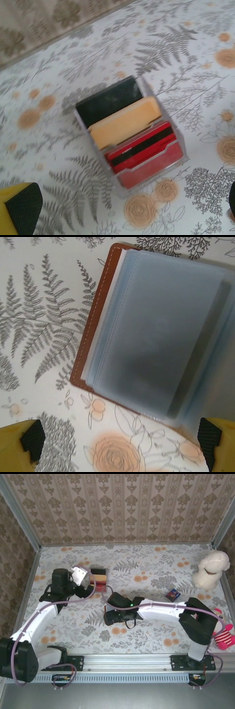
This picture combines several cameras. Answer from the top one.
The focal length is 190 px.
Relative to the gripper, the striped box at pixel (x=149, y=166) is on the right.
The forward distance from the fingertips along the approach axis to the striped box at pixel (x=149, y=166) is 11.9 cm.
